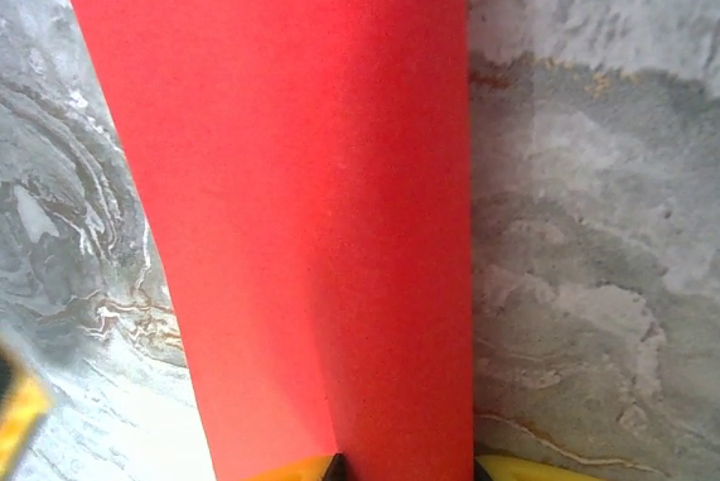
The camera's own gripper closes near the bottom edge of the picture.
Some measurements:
the long red strip left-right relation to gripper	left
depth of the long red strip	3 inches
